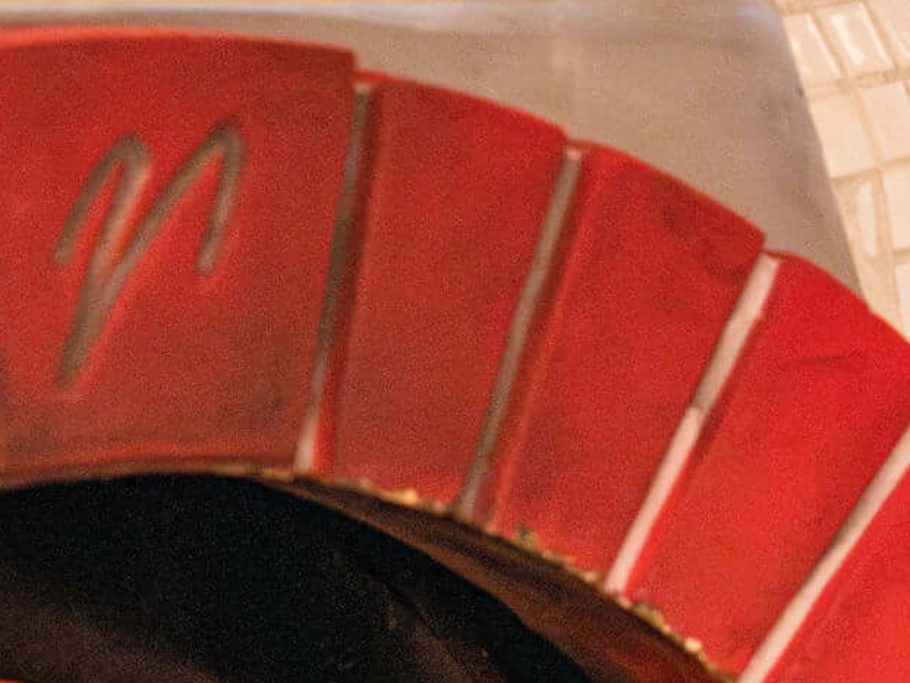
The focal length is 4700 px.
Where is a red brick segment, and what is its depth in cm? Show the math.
Location: (129, 238)
Opposite edges: (71, 27), (200, 460)
Size in the image = √((200 − 71)² + (460 − 27)²) = 452 px
Actual size ≈ 11.5 cm
Depth = focal length × actual size / size in the image = 4700 × 11.5 / 452 = 119.6 cm
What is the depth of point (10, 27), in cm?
119.3
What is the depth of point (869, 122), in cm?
130.3
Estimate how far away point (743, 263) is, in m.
1.254
